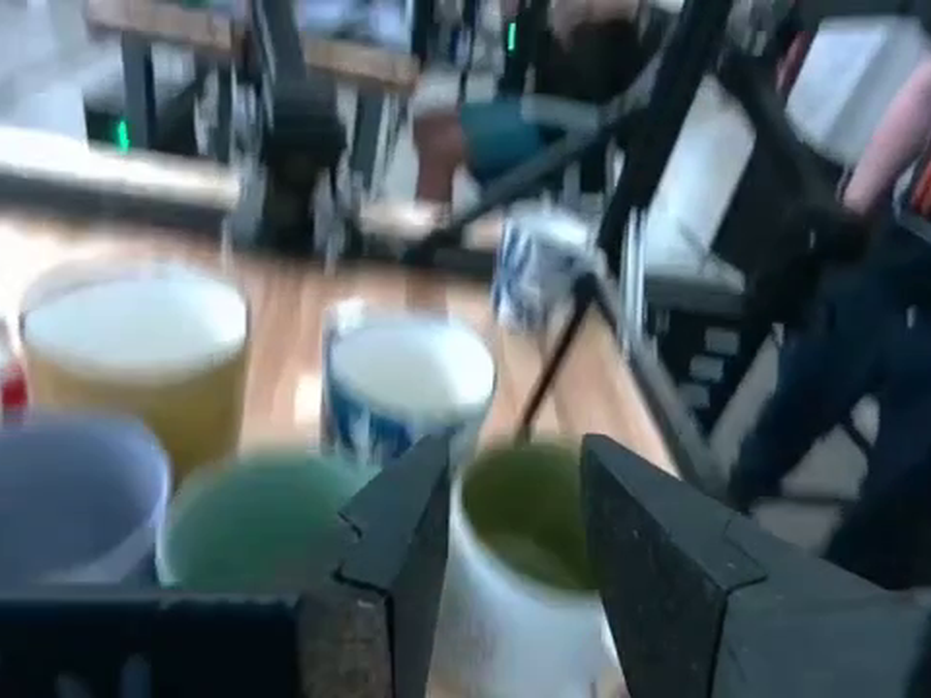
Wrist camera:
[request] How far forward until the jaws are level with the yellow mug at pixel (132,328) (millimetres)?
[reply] 185 millimetres
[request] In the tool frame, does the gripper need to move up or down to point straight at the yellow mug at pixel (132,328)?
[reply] down
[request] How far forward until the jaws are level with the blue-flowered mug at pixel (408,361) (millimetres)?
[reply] 196 millimetres
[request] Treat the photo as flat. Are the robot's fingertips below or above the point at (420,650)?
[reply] above
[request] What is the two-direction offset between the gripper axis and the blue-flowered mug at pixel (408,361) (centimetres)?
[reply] left: 4.0 centimetres / down: 5.5 centimetres
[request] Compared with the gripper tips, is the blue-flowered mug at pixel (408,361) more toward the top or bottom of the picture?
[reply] top
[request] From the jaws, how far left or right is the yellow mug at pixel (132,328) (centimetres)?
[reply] left: 16.8 centimetres
